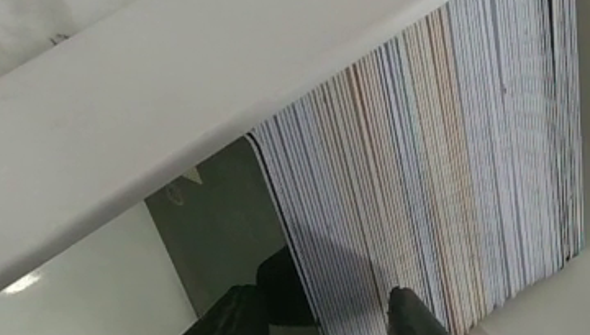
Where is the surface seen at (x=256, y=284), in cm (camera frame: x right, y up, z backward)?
(-0.8, -2.5, -15.2)

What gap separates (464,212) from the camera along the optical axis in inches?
6.02

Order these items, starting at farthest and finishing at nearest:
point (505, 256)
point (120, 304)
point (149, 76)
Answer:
1. point (120, 304)
2. point (505, 256)
3. point (149, 76)

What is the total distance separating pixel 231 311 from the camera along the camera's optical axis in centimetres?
12.4

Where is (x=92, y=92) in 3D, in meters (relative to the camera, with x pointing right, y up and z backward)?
(-0.035, 0.013, -0.127)

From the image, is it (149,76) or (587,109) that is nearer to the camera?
(149,76)

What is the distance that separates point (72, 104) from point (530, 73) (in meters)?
0.09

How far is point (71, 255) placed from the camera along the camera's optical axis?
0.18 metres

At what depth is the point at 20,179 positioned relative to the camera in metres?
0.11

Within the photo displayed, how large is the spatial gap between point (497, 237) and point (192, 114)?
8.8 cm

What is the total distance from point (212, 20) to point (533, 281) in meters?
0.10

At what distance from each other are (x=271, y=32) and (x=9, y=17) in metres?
0.07

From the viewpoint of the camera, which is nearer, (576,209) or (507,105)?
(507,105)

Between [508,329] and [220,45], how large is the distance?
0.10 meters

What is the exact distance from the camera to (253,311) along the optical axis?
127 mm

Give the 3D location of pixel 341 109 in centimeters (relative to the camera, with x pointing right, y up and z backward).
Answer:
(0.9, 1.0, -12.8)

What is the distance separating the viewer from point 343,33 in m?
0.10

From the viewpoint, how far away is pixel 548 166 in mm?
160

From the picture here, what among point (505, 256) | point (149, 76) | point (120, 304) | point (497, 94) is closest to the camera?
point (149, 76)

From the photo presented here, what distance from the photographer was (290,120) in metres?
0.12

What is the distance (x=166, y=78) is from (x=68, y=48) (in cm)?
4.6

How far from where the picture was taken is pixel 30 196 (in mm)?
104

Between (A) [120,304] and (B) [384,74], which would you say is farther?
(A) [120,304]
